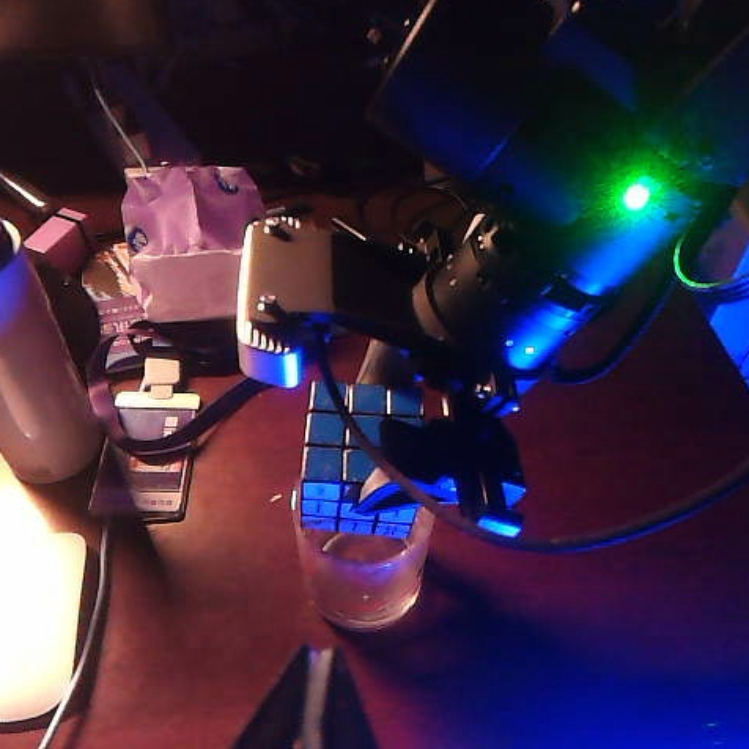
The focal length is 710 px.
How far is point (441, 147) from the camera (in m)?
0.230
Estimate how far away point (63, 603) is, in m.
0.427
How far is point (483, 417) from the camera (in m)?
0.282
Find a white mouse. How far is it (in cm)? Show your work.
Position in the image: (22, 642)
Endpoints: (14, 720), (35, 541)
Size in the image = √((35 - 14)² + (720 - 541)²) = 180 px
Real size ≈ 10.5 cm
Depth = focal length · real size / size in the image = 710 · 10.5 / 180 = 41.4 cm
